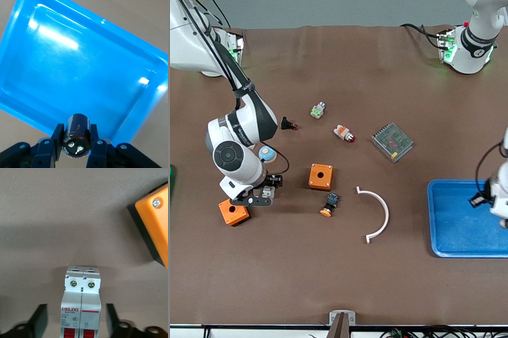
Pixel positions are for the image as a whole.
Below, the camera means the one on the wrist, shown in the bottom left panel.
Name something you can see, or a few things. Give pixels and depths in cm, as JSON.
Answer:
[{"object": "brown table", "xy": [37, 205], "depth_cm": 18.0}, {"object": "circuit breaker", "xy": [80, 307], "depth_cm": 13.8}]

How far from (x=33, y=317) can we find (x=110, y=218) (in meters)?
0.131

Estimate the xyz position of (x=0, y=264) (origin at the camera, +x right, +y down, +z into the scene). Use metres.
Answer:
(-0.105, 0.013, 0.197)

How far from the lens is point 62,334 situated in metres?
0.141

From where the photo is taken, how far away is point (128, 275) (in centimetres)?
19.7

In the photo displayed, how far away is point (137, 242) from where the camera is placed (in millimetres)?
186

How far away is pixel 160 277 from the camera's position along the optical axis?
0.197 m

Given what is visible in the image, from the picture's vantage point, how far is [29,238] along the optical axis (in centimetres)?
18.9

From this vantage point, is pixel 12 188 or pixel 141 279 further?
pixel 141 279

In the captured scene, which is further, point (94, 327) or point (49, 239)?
point (49, 239)

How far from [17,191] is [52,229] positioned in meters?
0.057

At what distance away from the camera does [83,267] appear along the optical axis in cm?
19.3

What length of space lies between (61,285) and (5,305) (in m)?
0.084

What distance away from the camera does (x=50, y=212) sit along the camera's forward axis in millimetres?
182

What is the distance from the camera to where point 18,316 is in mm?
213

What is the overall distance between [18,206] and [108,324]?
0.526 feet

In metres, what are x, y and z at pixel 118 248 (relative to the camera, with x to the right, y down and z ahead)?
(0.042, -0.007, 0.189)

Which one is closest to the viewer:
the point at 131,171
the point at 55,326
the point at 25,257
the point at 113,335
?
the point at 113,335
